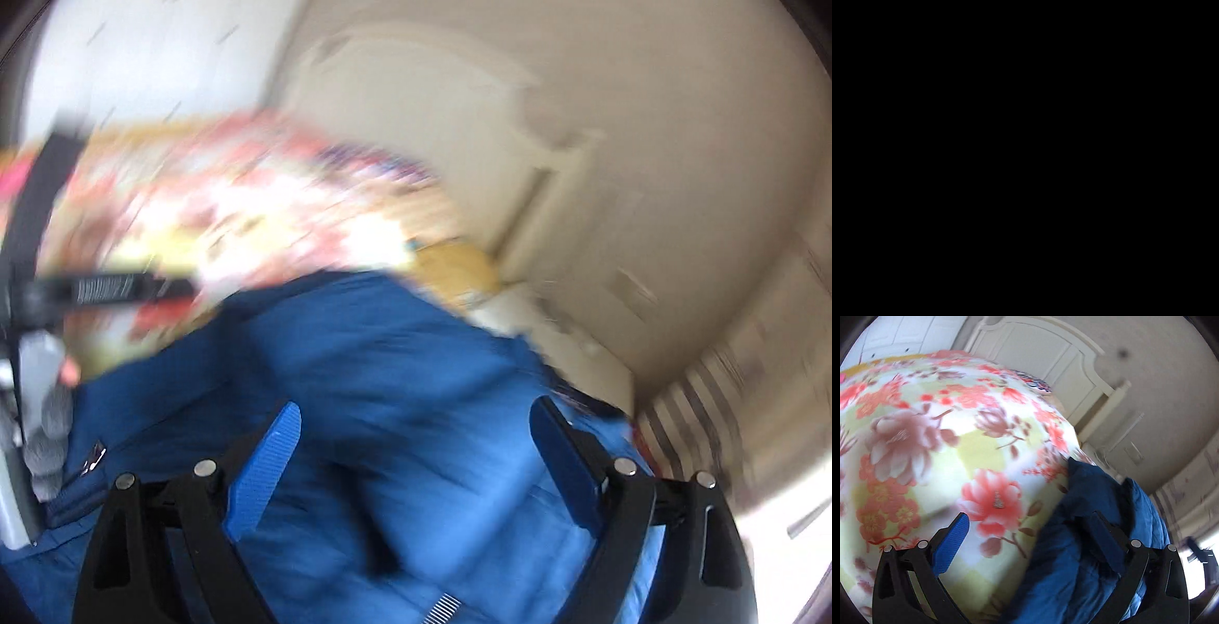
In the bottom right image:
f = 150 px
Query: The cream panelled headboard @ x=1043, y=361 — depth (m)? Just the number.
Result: 0.807
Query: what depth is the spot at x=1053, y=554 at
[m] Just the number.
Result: 0.121
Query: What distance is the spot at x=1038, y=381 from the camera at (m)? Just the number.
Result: 0.862
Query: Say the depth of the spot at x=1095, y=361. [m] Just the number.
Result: 0.691
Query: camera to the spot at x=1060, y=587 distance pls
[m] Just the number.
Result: 0.099
